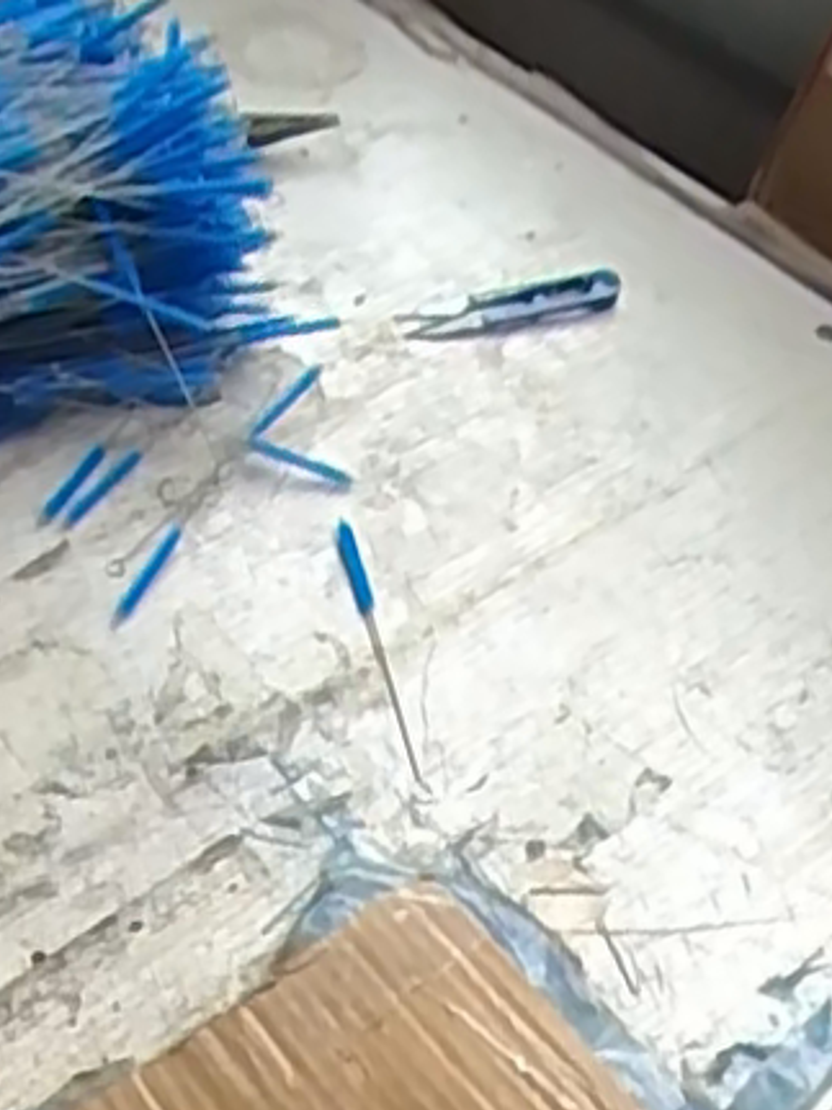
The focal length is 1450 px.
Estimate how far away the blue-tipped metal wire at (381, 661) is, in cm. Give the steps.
Endpoints: (338, 519), (421, 790)
True span ≈ 10.4 cm
Apparent span = √((421 − 338)² + (790 − 519)²) = 283 px
Distance from the camera = focal length × true span / apparent span = 1450 × 10.4 / 283 = 53.3 cm
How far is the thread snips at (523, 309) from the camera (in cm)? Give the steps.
Endpoints: (405, 331), (622, 286)
True span ≈ 10.0 cm
Apparent span = √((622 − 405)² + (331 − 286)²) = 222 px
Distance from the camera = focal length × true span / apparent span = 1450 × 10.0 / 222 = 65.3 cm
